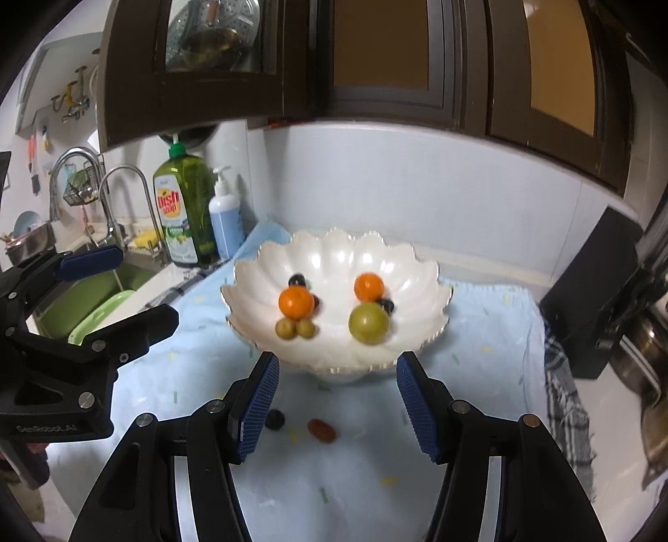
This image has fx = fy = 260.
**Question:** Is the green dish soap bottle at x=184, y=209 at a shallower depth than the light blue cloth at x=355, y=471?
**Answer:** no

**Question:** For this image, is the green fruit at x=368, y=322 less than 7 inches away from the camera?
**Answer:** no

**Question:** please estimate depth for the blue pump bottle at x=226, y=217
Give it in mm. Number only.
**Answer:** 423

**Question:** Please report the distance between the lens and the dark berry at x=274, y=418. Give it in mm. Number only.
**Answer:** 219

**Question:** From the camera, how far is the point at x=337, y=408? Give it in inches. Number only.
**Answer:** 9.5

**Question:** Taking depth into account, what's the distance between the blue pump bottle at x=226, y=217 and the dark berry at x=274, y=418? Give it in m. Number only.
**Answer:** 0.354

